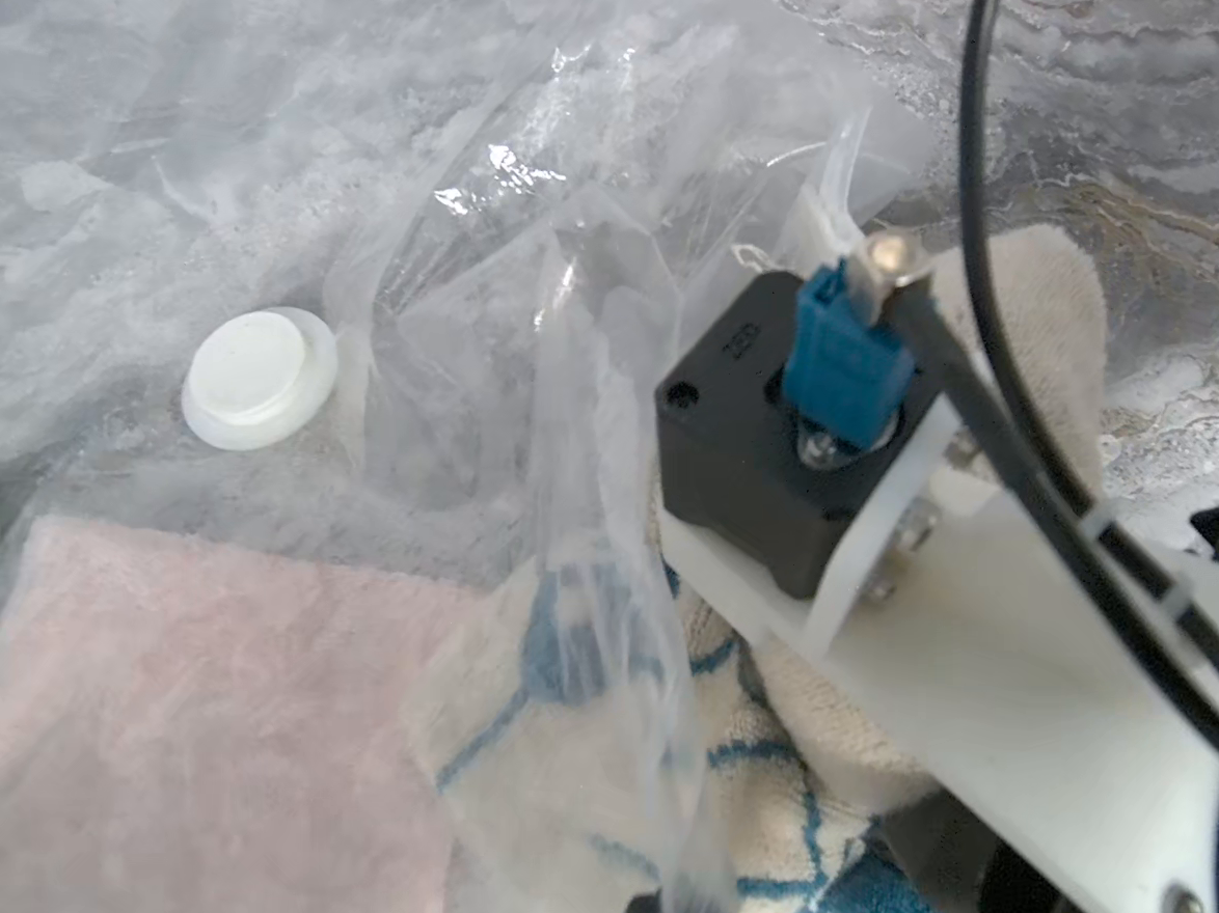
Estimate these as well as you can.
<question>Should a planner that only sees the left half of the picture be able to grasp the vacuum bag located at [131, 170]?
[A] yes [B] no</question>
<answer>[A]</answer>
<question>Tapping the white valve cap located at [256, 380] on its right edge sends it which way, away from the centre or toward the centre of the image?
[A] away from the centre [B] toward the centre</question>
<answer>[A]</answer>
<question>Imagine arms parked at each side of the frame. Which arm, right or left, would need to stretch more to reach the pink towel located at [162, 817]?
[A] left [B] right</question>
<answer>[B]</answer>
